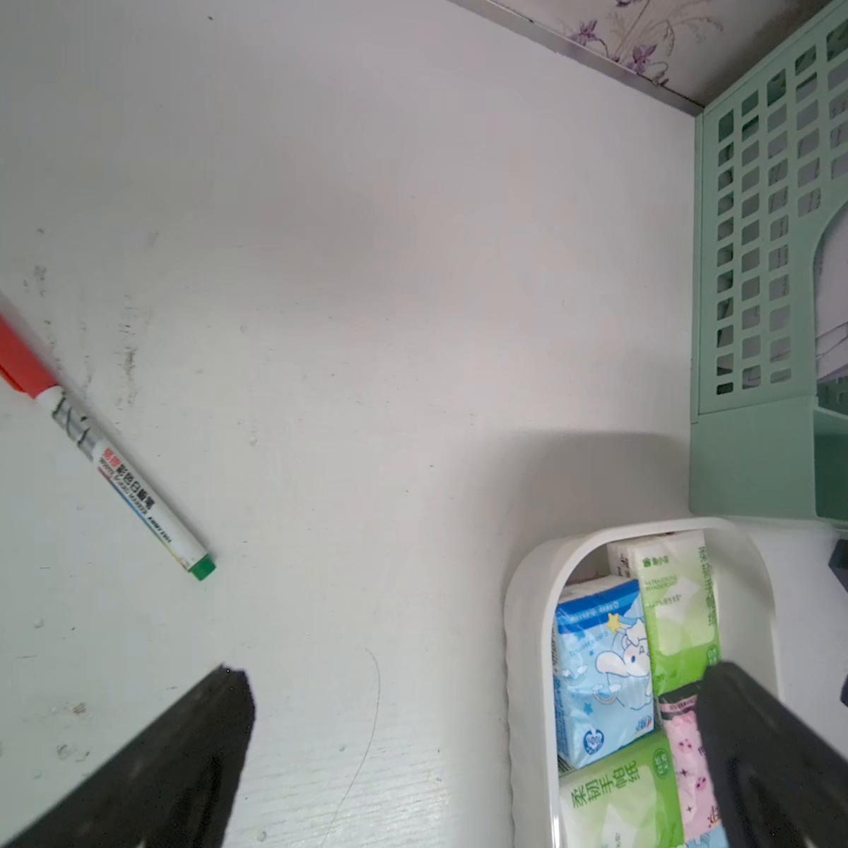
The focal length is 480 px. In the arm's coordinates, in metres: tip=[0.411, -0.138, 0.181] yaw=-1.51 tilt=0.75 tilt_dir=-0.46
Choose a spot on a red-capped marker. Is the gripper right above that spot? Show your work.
Red-capped marker: pixel (83, 434)
Where the gripper would land: (339, 571)
Error right in the image ≈ -0.114 m
Error up in the image ≈ 0.061 m
Image right, in the arm's axes = (cos(yaw), sin(yaw)) = (cos(-1.51), sin(-1.51)) = (0.061, -0.998)
Image up, in the arm's axes = (-sin(yaw), cos(yaw)) = (0.998, 0.061)
Move = error right × image right + error up × image up = -0.114 × (0.061, -0.998) + 0.061 × (0.998, 0.061) = (0.054, 0.117) m
Target = tip + move = (0.411, -0.138) + (0.054, 0.117) = (0.465, -0.021) m
Distance to move = √(0.054² + 0.117²) = 0.129 m
Lined up (within 0.02 m)? 0.129 ≥ 0.02, so no
